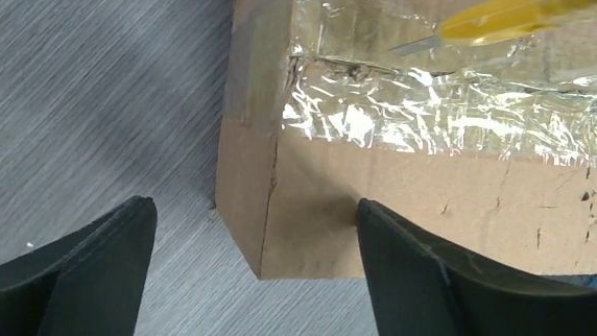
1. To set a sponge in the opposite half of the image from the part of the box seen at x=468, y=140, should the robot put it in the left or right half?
left
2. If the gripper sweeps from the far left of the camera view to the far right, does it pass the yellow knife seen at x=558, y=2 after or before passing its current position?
after
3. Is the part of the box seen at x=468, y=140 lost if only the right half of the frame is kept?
no
